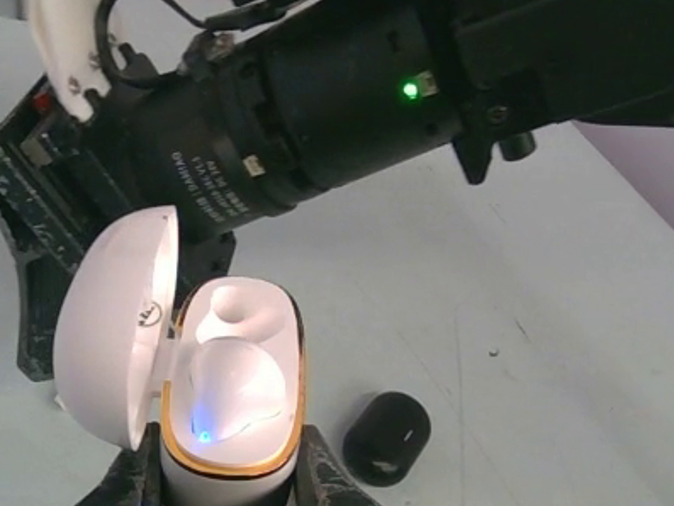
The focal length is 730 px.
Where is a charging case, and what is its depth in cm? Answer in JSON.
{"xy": [216, 360], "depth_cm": 11.1}
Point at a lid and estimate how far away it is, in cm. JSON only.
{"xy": [116, 308], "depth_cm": 10.8}
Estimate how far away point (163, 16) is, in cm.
64.5
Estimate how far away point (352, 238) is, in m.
0.54
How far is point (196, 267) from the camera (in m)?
0.27
